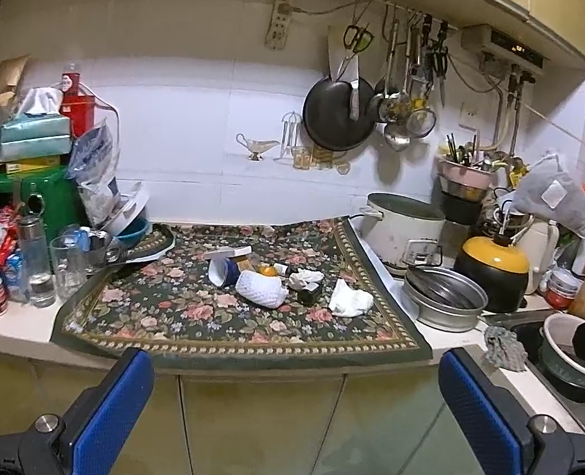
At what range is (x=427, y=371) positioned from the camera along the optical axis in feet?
2.229

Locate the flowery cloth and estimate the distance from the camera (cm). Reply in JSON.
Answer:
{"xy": [206, 318], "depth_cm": 63.9}

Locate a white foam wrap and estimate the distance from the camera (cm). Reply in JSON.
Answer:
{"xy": [262, 289], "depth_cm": 70.2}

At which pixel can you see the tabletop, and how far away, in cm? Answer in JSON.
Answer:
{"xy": [17, 327], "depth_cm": 48.5}

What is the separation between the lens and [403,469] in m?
0.873

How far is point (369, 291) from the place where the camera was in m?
0.844

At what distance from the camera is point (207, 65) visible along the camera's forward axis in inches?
33.57

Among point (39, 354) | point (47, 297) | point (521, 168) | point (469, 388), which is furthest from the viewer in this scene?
point (521, 168)

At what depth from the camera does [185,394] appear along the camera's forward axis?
587 millimetres

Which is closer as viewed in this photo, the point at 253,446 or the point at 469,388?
the point at 469,388

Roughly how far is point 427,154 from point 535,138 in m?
0.500

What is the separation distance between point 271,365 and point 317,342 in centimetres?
10.4

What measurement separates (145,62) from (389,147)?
787mm

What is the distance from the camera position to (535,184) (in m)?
0.821

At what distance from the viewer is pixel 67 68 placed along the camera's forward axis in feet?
2.372

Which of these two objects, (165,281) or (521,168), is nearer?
(165,281)

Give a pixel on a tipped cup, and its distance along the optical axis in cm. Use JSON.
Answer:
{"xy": [222, 271], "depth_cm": 76.6}

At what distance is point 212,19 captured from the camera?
0.799m

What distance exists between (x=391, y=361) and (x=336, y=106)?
2.171 ft

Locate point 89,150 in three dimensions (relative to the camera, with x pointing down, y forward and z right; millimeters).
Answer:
(-218, 713, -497)

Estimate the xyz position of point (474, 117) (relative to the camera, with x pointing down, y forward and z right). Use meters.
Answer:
(-0.431, 1.032, 0.638)
